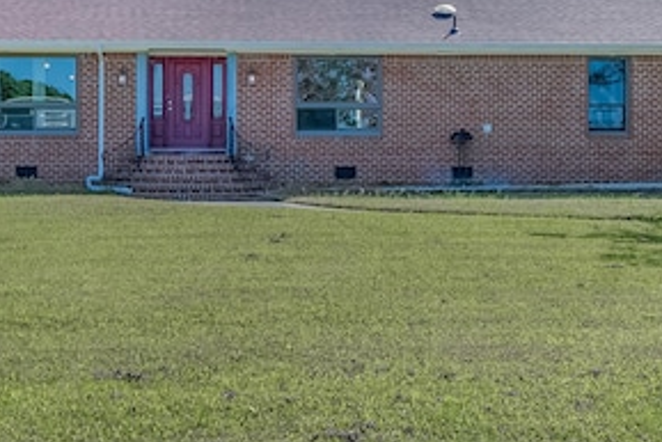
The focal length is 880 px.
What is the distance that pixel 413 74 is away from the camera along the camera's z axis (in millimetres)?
17207

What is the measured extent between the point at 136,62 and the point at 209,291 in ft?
36.2

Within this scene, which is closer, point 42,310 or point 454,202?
point 42,310

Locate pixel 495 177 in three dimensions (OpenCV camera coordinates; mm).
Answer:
(3228, -883, 17585)

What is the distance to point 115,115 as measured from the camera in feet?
54.2

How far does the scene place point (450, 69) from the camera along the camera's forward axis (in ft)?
56.7

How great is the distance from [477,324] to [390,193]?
400 inches

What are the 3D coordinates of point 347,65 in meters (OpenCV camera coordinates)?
(0.31, -3.07, 17.17)

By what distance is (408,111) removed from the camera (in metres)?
17.3

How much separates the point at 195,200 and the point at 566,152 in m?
7.70

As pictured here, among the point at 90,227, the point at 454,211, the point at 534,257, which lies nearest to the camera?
the point at 534,257

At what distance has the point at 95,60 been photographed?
16342 mm

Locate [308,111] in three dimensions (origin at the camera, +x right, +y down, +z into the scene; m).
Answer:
(-0.46, -2.17, 17.16)

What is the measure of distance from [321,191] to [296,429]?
1255cm

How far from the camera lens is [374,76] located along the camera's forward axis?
17.2m

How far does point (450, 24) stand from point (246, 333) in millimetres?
13761

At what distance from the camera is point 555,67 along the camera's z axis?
17.5 metres

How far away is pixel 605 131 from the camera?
17.8 meters

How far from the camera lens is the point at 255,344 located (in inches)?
196

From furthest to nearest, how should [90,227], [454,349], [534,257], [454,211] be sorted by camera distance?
[454,211], [90,227], [534,257], [454,349]

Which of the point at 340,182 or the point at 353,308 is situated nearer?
the point at 353,308

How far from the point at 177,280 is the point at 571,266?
3424 mm
